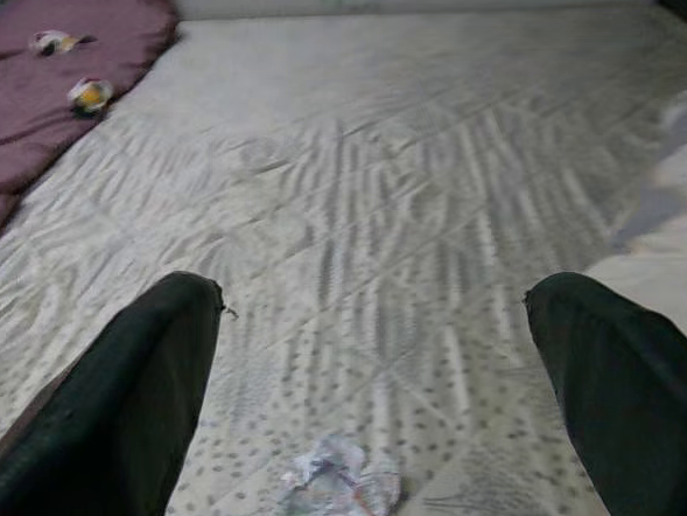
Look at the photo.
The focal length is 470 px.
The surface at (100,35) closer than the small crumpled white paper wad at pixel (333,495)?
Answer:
Nope
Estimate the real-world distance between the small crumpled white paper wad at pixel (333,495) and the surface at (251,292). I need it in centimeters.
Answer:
Roughly 25.1 cm
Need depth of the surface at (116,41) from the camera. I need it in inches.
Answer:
Roughly 41.3 in
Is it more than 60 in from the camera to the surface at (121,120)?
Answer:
Nope
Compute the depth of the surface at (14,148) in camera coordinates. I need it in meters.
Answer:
Roughly 0.756 m
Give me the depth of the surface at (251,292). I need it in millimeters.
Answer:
Roughly 531 mm
